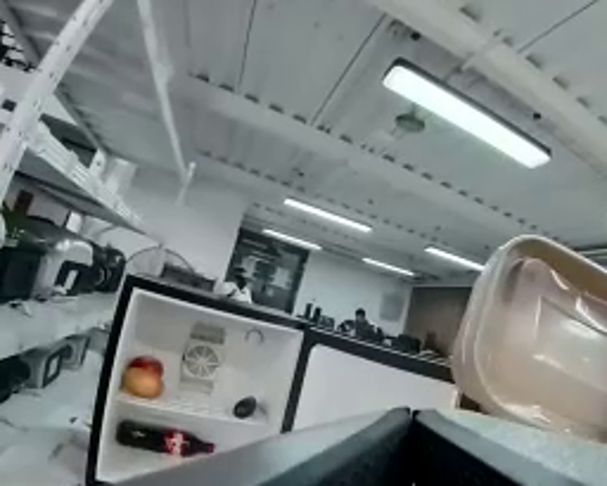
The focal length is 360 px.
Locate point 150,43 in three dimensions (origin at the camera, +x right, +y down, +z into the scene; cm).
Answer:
(-46.6, -56.3, 97.4)

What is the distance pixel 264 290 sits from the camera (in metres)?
5.091

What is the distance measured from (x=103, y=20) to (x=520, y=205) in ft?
12.661

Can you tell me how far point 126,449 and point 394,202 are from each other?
4082 mm

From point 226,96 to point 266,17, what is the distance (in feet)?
3.833

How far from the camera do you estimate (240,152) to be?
462.1 cm

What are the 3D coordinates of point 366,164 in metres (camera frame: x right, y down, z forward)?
(0.609, -0.788, 3.501)

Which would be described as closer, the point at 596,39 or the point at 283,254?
the point at 596,39

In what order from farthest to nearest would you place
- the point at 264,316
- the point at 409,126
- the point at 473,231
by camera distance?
the point at 473,231
the point at 409,126
the point at 264,316

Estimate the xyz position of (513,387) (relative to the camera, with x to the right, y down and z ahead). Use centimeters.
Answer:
(10.8, 8.0, 16.1)

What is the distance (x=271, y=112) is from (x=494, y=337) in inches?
134.17

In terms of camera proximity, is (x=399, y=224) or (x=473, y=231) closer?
(x=473, y=231)

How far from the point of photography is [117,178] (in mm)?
2460

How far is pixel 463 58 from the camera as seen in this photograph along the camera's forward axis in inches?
63.18

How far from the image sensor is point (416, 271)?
16.190 ft

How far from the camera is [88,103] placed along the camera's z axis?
5.214 feet

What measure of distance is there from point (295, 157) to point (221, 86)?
1.265 meters

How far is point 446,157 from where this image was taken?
306.0 centimetres

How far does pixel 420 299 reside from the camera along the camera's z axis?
5.325 m

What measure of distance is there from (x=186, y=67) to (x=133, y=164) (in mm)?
1095

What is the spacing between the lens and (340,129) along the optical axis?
3258 millimetres

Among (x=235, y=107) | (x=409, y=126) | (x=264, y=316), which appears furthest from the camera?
(x=235, y=107)

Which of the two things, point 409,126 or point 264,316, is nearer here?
point 264,316
